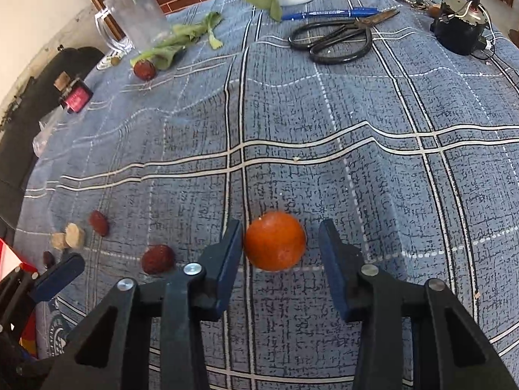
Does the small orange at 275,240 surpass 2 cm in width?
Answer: Yes.
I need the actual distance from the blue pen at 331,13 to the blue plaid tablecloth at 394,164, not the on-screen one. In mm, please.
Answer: Estimated: 233 mm.
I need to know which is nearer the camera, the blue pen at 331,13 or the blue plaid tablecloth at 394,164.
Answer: The blue plaid tablecloth sits closer.
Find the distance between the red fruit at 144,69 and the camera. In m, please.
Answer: Looks like 0.272 m.
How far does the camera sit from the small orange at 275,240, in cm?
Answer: Roughly 10.9 cm from the viewpoint.
